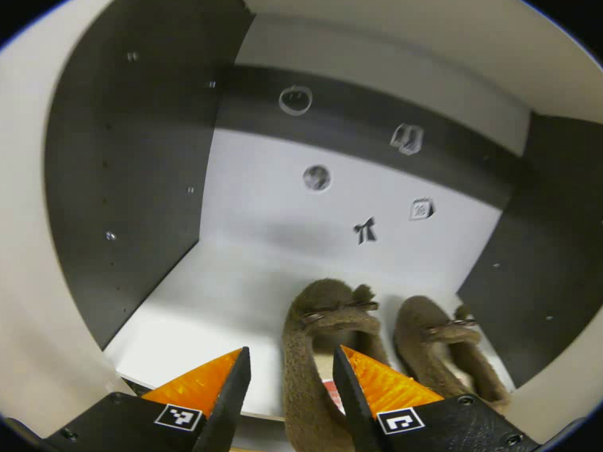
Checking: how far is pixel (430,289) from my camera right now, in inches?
17.8 in or so.

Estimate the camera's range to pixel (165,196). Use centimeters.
Looks like 26.3 cm.

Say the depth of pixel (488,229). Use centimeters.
That's 39.0 cm.

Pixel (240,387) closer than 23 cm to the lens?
Yes

